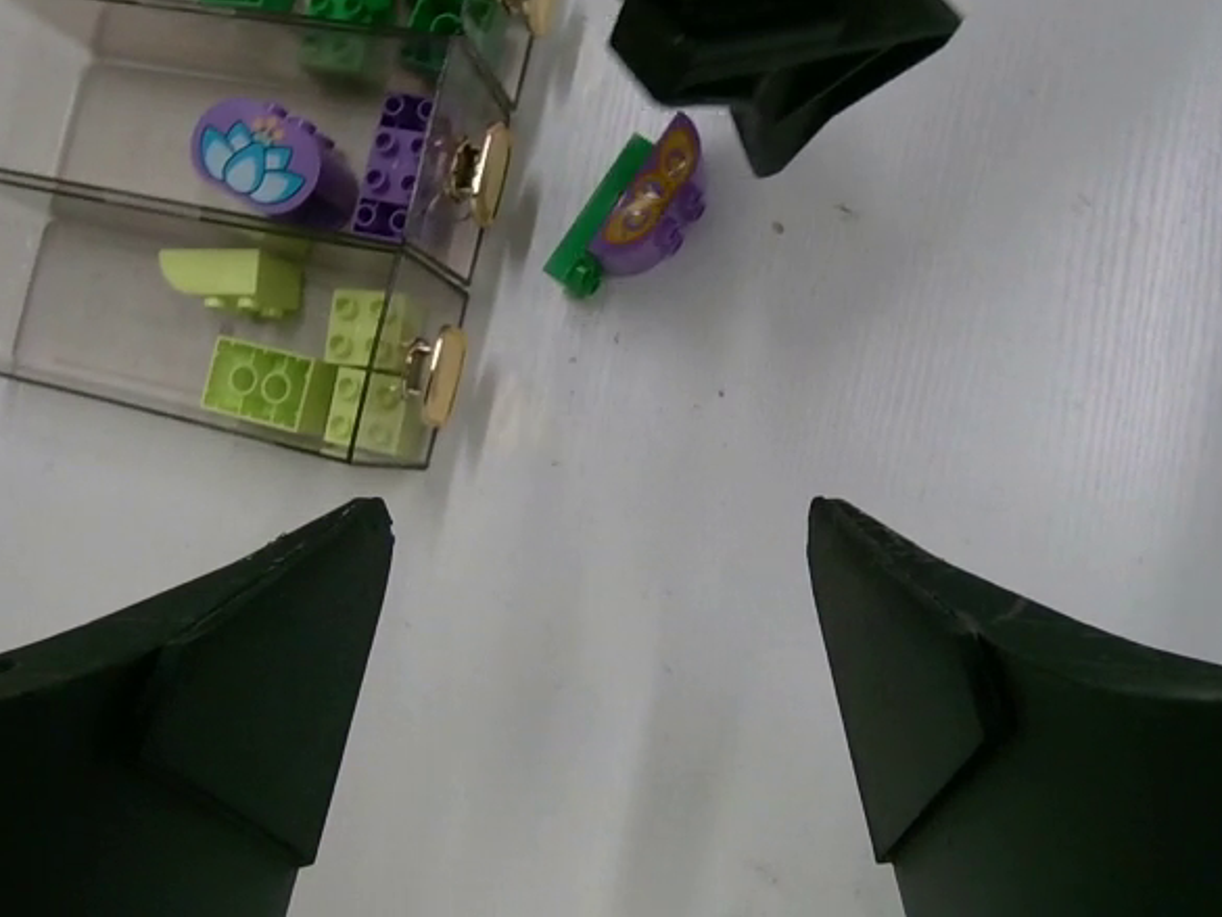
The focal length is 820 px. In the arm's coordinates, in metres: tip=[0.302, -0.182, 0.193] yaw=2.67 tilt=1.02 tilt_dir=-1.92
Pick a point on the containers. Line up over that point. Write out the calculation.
Containers: pixel (76, 186)
Where the gripper would land: (701, 520)
Gap right in the image: about -0.239 m
Gap up in the image: about 0.132 m
Image right, in the arm's axes = (cos(yaw), sin(yaw)) = (cos(2.67), sin(2.67)) = (-0.891, 0.454)
Image up, in the arm's axes = (-sin(yaw), cos(yaw)) = (-0.454, -0.891)
Move = gap right * image right + gap up * image up = -0.239 * (-0.891, 0.454) + 0.132 * (-0.454, -0.891) = (0.153, -0.226) m
New position = tip + move = (0.302, -0.182) + (0.153, -0.226) = (0.455, -0.408) m
Length of the move = sqrt(0.153^2 + (-0.226)^2) = 0.273 m
Already lined up (within 0.02 m)? 0.273 >= 0.02, so no
